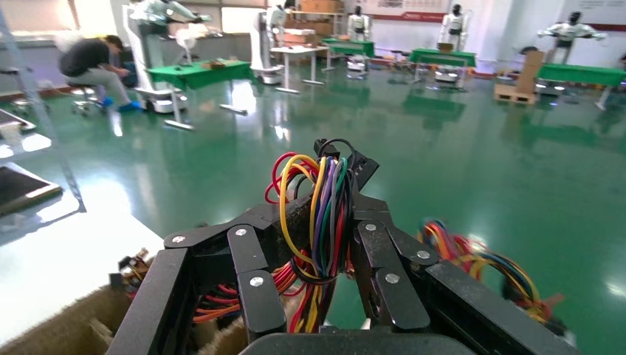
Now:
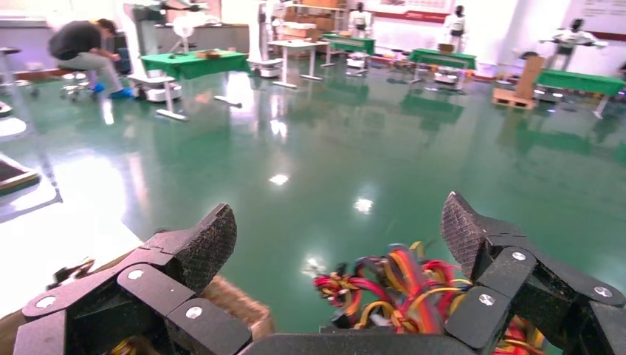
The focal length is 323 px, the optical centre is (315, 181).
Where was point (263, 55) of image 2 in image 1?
[264, 63]
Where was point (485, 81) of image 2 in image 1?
[485, 78]
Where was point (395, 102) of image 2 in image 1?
[396, 102]
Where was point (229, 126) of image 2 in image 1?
[235, 133]
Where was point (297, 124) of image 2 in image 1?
[300, 129]
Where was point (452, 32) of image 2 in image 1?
[450, 31]
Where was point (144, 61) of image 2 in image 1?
[151, 73]
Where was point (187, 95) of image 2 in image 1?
[192, 105]
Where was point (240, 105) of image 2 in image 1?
[245, 112]
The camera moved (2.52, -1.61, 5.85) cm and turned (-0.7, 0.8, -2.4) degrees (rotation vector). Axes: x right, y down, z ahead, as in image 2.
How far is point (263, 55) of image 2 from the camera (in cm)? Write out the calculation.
Match in image 1: (264, 63)
Lens distortion: small
With the camera's turn undone = (264, 63) rotated by (0.7, -0.8, 2.4) degrees = (264, 56)
Parallax in x = 264 - 263 = 1 px, too small to triangulate
Depth by eye ≈ 582.2 cm
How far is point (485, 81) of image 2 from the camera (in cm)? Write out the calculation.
Match in image 1: (485, 78)
Lens distortion: small
With the camera's turn undone = (485, 78) rotated by (0.7, -0.8, 2.4) degrees = (484, 82)
Parallax in x = 484 - 485 = -1 px, too small to triangulate
Depth by eye ≈ 726.4 cm
